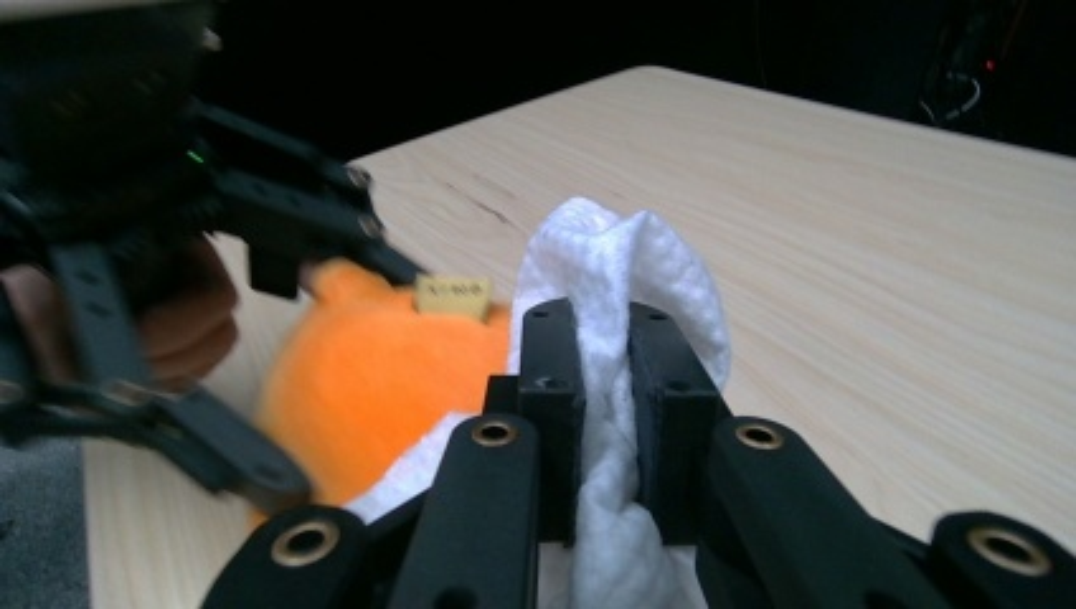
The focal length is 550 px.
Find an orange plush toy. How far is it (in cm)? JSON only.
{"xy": [366, 381], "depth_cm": 11.8}
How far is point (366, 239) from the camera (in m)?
0.171
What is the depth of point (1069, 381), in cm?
23.3
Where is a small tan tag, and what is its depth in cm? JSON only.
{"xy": [455, 298], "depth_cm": 14.6}
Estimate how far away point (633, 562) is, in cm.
7.2
